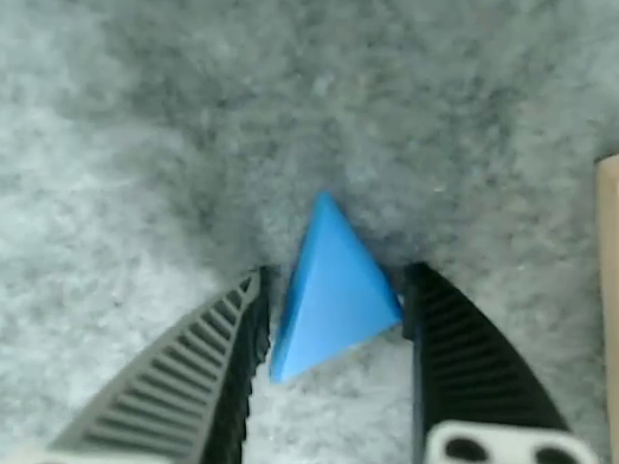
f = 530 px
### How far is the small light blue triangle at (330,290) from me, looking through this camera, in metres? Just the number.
0.110

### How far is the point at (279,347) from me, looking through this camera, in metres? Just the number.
0.120

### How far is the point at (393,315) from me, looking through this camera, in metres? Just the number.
0.115

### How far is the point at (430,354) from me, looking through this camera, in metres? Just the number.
0.096

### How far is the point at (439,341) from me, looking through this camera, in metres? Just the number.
0.099

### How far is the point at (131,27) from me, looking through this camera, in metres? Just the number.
0.086

